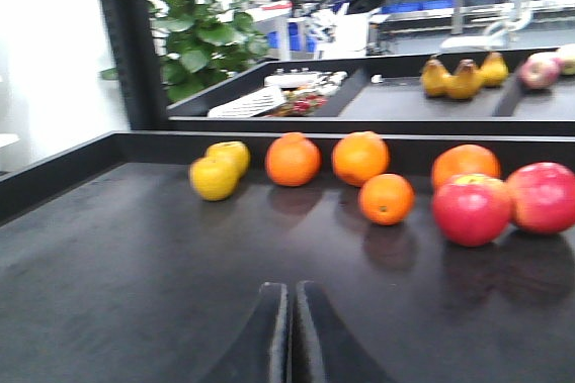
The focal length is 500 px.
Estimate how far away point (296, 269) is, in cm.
66.2
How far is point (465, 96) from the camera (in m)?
1.32
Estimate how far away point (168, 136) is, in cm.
110.5
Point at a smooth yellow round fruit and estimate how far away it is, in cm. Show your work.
Position in the image: (214, 176)
Opposite edges: (189, 178), (238, 178)
Apparent span = 238 - 189 = 49 px
Physical span ≈ 8.7 cm
Depth = focal length * physical span / apparent span = 500 * 8.7 / 49 = 88.8 cm
